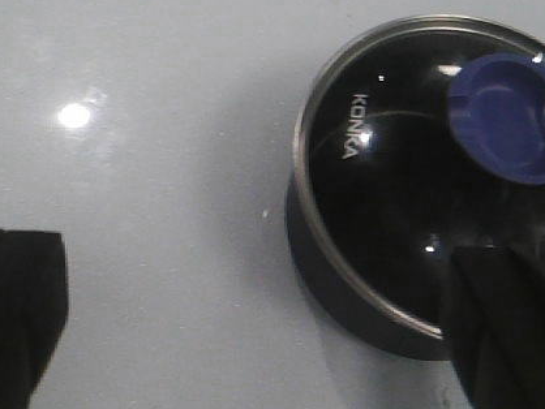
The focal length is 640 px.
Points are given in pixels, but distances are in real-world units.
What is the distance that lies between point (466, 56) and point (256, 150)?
14.0 cm

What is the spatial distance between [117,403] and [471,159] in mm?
217

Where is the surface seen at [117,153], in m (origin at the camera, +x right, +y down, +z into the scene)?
(-0.096, -0.032, 0.395)

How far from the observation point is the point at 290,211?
37.0cm

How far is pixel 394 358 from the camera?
0.370m

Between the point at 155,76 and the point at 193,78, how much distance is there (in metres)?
0.025

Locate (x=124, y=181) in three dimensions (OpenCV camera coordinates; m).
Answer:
(-0.090, -0.014, 0.388)

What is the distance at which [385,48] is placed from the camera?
33.7 cm

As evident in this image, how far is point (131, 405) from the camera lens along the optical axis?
34.5cm

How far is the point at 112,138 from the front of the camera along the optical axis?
39.7 centimetres

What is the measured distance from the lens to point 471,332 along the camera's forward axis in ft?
0.322

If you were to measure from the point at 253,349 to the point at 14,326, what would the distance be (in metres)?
0.288

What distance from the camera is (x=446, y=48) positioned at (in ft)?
1.118

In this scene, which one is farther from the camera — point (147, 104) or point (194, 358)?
point (147, 104)

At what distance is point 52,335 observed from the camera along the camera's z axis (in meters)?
0.101

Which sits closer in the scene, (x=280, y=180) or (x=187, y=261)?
(x=187, y=261)

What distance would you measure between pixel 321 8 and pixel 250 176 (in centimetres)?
14.4

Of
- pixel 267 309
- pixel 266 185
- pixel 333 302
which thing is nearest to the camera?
pixel 333 302

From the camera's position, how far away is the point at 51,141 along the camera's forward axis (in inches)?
15.43

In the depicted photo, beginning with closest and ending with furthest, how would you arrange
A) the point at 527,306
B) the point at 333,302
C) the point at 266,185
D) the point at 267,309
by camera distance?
the point at 527,306 → the point at 333,302 → the point at 267,309 → the point at 266,185

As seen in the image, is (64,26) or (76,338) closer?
(76,338)

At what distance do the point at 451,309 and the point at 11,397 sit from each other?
66mm

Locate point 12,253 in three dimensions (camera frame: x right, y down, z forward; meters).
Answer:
(-0.038, 0.007, 0.096)
